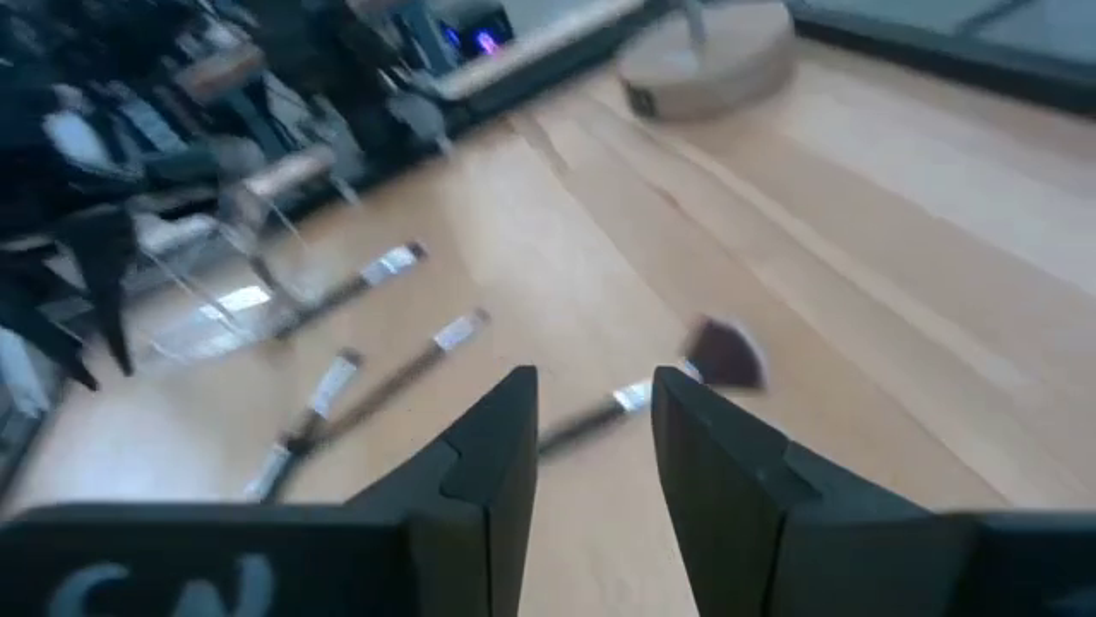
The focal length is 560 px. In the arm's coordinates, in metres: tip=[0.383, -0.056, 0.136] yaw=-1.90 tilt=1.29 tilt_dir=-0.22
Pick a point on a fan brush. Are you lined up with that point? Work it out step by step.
Fan brush: pixel (728, 350)
Going straight down, the gripper lands: below the picture
Error right in the picture ≈ 0.039 m
Error up in the picture ≈ 0.131 m
Picture right, in the arm's axes = (cos(yaw), sin(yaw)) = (cos(-1.90), sin(-1.90)) = (-0.323, -0.946)
Picture up, in the arm's axes = (-sin(yaw), cos(yaw)) = (0.946, -0.323)
Move = error right * picture right + error up * picture up = 0.039 * (-0.323, -0.946) + 0.131 * (0.946, -0.323) = (0.111, -0.079) m
Target = tip + move = (0.383, -0.056) + (0.111, -0.079) = (0.494, -0.135) m
Length of the move = sqrt(0.111^2 + (-0.079)^2) = 0.136 m
Lined up (within 0.02 m)? 0.136 >= 0.02, so no
